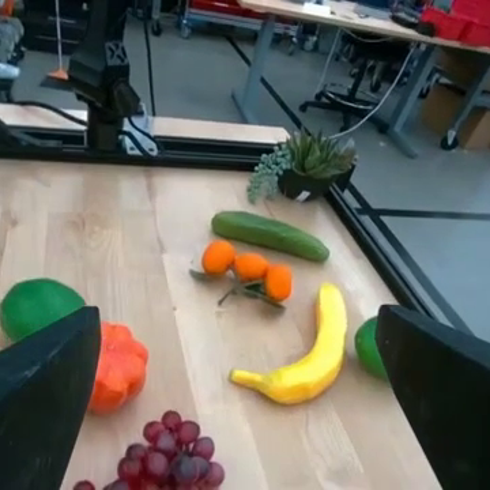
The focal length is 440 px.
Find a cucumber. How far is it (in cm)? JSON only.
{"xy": [237, 225], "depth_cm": 58.9}
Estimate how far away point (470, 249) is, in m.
2.288
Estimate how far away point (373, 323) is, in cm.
46.2
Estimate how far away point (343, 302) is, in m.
0.505
